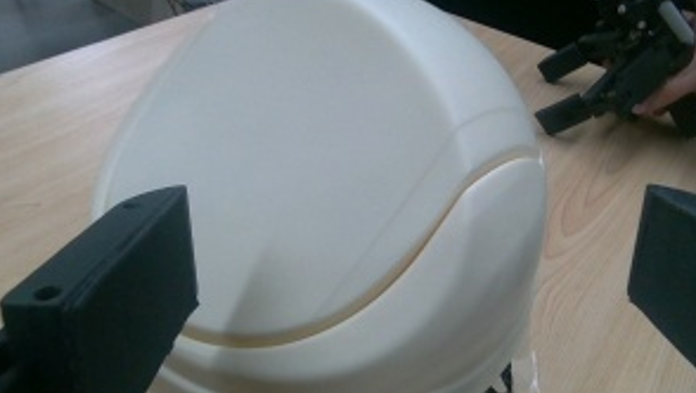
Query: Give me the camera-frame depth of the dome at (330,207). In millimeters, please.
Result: 122 millimeters.
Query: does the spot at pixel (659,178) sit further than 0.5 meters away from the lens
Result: No.
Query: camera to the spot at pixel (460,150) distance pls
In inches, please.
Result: 4.4 inches.
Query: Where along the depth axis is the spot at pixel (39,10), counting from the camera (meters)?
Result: 1.864 meters.
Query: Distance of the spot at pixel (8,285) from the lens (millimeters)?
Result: 295 millimeters.
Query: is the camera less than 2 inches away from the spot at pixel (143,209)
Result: No.
